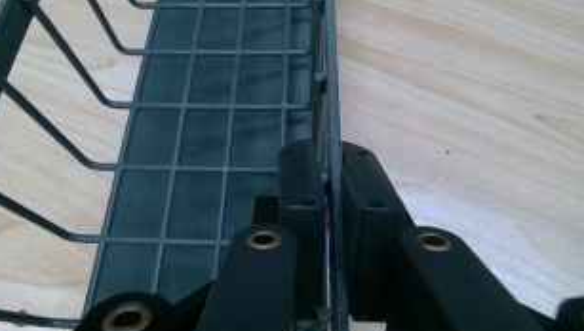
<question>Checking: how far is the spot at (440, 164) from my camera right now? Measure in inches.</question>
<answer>7.8in</answer>
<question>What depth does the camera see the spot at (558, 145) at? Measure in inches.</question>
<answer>7.9in</answer>
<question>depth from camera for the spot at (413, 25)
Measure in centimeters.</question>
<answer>23.6cm</answer>
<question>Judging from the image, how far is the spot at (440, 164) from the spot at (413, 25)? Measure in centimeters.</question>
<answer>8.8cm</answer>
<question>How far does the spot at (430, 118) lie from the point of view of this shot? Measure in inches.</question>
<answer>8.2in</answer>
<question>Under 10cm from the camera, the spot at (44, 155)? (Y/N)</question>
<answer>N</answer>
